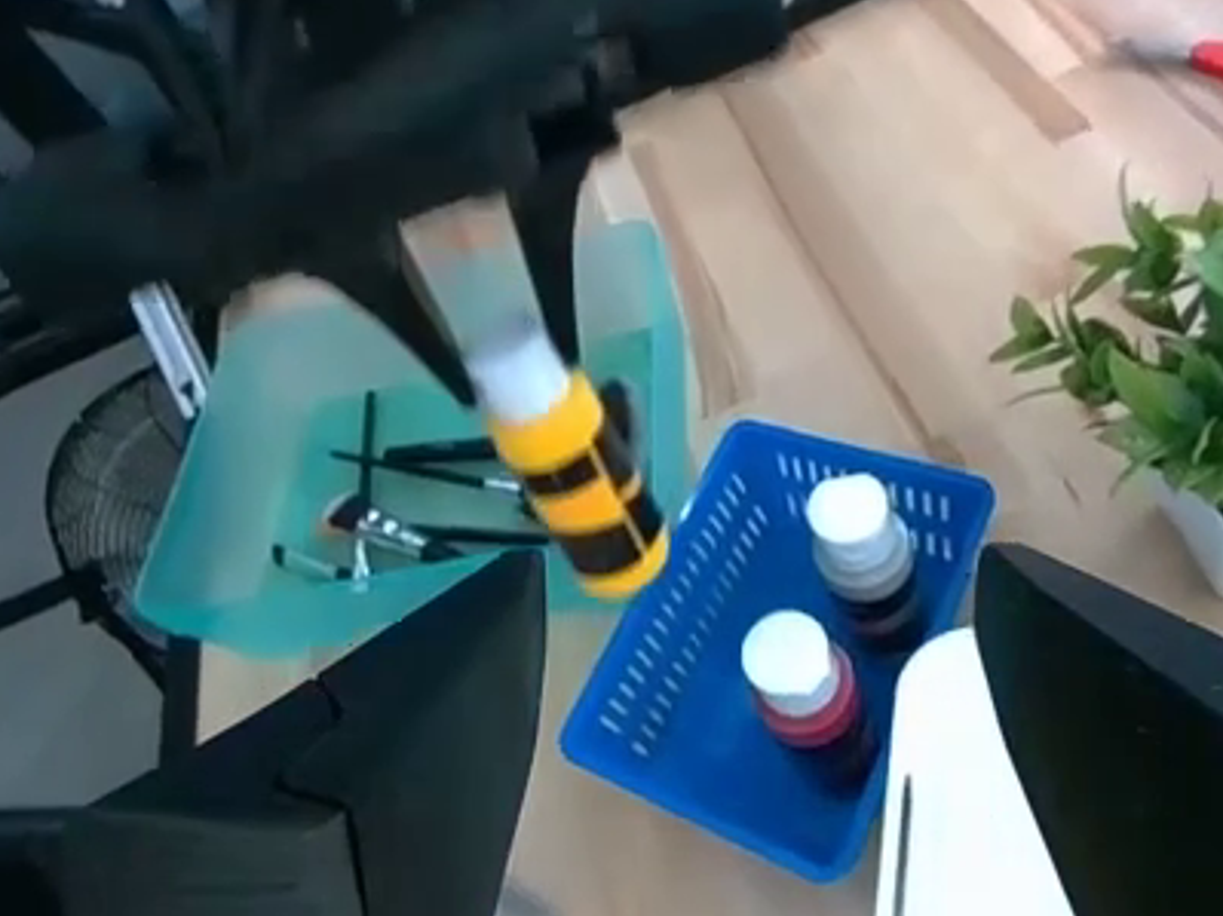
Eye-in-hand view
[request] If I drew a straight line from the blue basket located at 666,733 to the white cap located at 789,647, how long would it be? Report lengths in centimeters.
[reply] 11.9 centimeters
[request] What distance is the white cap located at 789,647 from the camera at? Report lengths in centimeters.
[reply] 30.7 centimeters
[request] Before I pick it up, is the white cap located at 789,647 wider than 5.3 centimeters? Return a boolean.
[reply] false
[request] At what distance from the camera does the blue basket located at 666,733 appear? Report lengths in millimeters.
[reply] 405 millimeters
